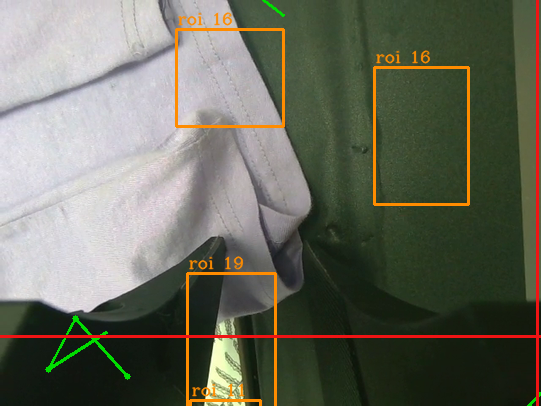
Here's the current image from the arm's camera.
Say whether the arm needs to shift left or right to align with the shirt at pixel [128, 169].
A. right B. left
B
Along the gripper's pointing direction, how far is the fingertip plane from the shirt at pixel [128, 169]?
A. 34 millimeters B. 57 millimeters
A
